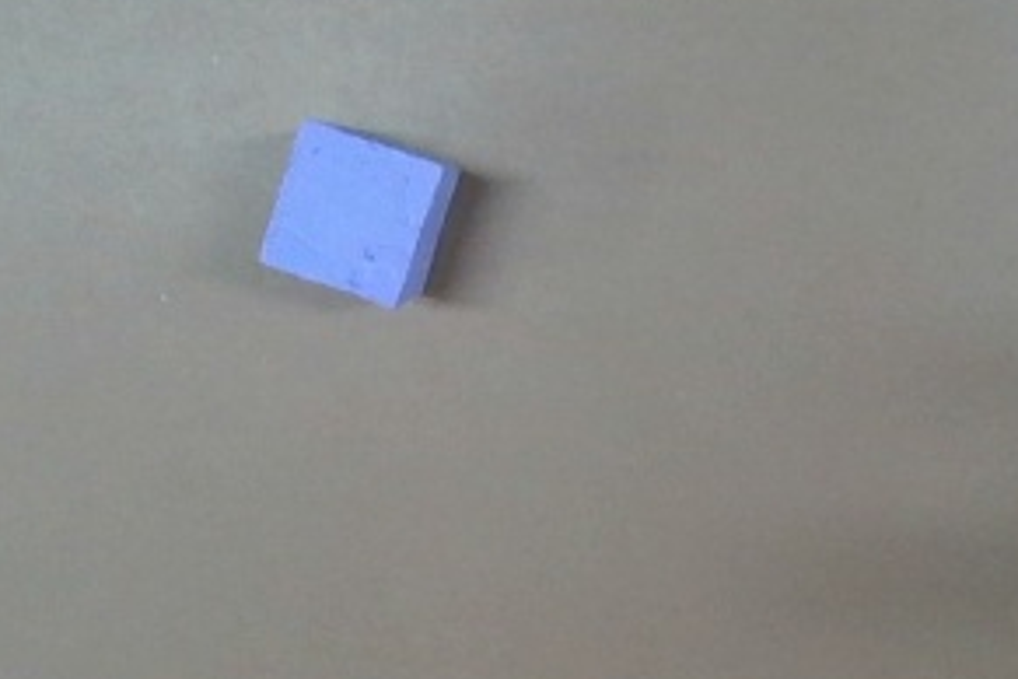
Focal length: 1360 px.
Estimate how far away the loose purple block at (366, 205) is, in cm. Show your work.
True size ≈ 6.4 cm
Opposite edges: (337, 293), (388, 140)
Size in the image = √((388 − 337)² + (293 − 140)²) = 161 px
Depth = focal length × true size ÷ size in the image = 1360 × 6.4 ÷ 161 = 54.1 cm
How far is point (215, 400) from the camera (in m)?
0.613
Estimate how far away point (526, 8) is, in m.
0.580
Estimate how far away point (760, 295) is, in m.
0.596
